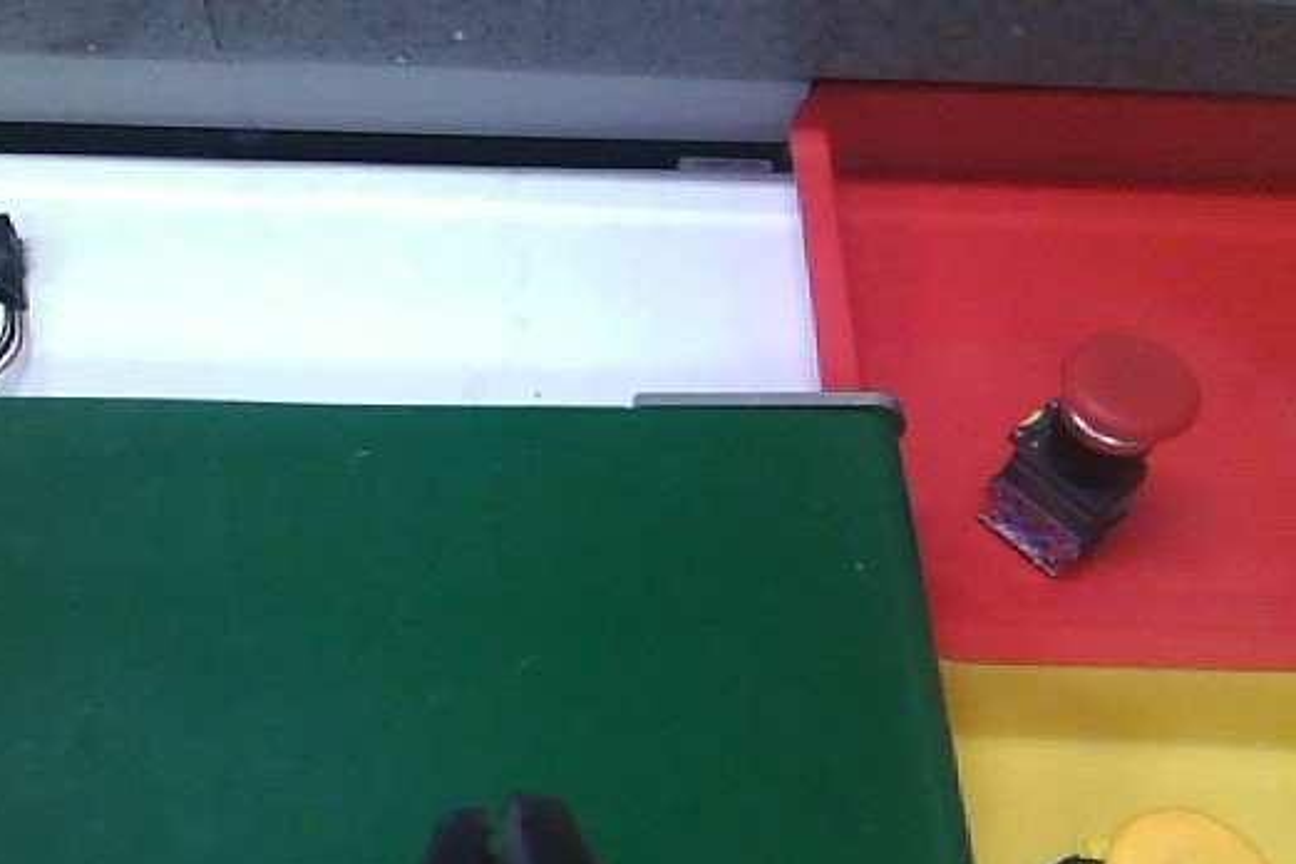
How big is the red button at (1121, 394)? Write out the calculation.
Real size ≈ 3.7 cm
Opposite edges: (1063, 394), (1200, 394)
Size in pixels = 1200 - 1063 = 137 px
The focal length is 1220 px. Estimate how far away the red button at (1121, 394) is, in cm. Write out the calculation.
Depth = focal length · real size / size in pixels = 1220 · 3.7 / 137 = 32.9 cm
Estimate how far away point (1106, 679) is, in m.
0.36
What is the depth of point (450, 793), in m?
0.30
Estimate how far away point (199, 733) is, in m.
0.31
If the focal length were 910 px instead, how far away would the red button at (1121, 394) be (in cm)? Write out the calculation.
Depth = focal length · real size / size in pixels = 910 · 3.7 / 137 = 24.6 cm
